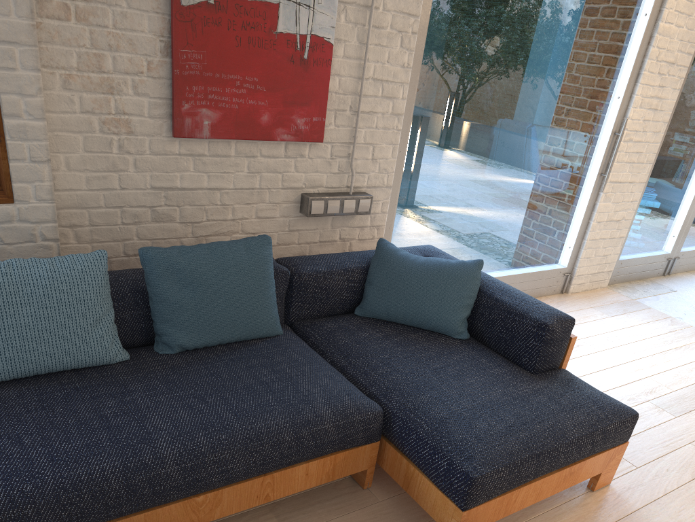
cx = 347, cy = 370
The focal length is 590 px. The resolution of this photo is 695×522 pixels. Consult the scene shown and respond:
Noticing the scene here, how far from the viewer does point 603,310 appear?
4591 mm

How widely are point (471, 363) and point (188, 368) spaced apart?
1185 millimetres

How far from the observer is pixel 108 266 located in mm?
2633

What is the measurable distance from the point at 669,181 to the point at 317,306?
3873mm

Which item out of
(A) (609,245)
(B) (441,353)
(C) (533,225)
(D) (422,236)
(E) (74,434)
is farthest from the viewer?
(A) (609,245)

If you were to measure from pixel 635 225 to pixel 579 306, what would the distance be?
1.09 metres

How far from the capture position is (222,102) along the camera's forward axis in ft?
8.32

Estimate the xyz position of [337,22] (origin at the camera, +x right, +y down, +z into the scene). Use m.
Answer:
(-0.04, -1.58, 2.68)

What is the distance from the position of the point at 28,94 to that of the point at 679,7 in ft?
13.3

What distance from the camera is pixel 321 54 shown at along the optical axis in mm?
2676

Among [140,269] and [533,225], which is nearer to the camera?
[140,269]

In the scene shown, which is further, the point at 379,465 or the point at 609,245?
the point at 609,245

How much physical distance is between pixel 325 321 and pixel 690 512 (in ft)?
5.93

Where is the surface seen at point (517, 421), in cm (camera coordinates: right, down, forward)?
(64, 19, 223)

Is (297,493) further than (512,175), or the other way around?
(512,175)

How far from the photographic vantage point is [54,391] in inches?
77.7

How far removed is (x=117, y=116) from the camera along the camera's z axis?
2367 millimetres

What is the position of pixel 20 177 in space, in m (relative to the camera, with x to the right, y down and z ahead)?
(-1.18, -0.70, 2.13)

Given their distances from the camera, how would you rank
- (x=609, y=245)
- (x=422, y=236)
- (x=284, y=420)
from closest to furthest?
1. (x=284, y=420)
2. (x=422, y=236)
3. (x=609, y=245)

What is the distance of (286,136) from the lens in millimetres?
2770

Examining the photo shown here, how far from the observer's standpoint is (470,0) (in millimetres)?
3121

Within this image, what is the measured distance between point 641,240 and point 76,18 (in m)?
4.73

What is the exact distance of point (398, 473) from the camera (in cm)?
228
